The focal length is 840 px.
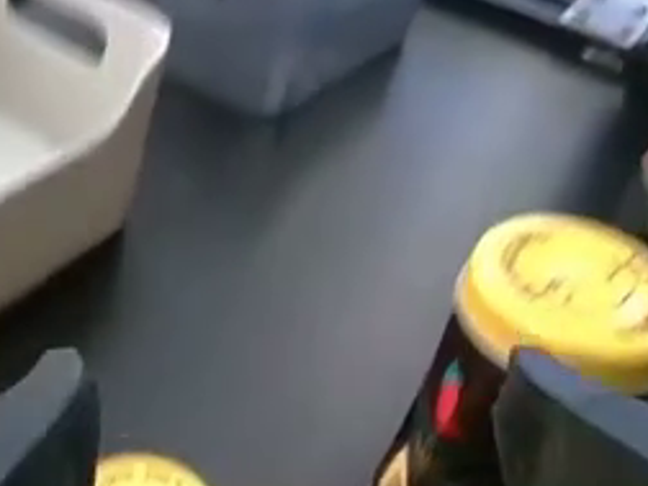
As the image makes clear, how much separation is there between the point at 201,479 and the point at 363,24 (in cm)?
29.9

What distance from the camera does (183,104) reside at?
428 mm

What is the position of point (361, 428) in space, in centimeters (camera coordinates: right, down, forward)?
(1.2, 6.3, 28.8)

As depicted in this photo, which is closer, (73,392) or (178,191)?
(73,392)

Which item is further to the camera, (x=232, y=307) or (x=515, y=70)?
(x=515, y=70)

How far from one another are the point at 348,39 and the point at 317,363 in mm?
224

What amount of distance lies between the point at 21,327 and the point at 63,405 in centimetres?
21.6

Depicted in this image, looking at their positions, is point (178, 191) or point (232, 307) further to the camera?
point (178, 191)

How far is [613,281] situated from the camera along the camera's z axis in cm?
19.7

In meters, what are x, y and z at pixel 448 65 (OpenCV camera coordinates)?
(0.076, -0.111, 0.535)

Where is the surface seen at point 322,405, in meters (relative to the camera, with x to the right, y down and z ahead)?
(-0.001, 0.056, 0.292)

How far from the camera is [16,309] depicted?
0.953 feet

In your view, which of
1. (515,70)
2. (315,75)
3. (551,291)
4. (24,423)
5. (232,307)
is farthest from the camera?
(515,70)

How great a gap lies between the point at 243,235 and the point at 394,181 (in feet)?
0.31

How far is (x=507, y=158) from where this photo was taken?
0.46 m

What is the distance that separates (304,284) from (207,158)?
3.64 inches

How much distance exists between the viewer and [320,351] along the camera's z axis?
0.31 m

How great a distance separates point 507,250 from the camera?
19.8 cm

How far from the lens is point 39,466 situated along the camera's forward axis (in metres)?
0.08

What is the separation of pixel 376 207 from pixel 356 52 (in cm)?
13.1

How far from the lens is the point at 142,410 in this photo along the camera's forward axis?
270mm

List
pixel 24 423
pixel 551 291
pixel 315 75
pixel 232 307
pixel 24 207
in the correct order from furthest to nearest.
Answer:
pixel 315 75 > pixel 232 307 > pixel 24 207 > pixel 551 291 > pixel 24 423

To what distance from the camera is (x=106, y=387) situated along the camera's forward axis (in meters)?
0.27
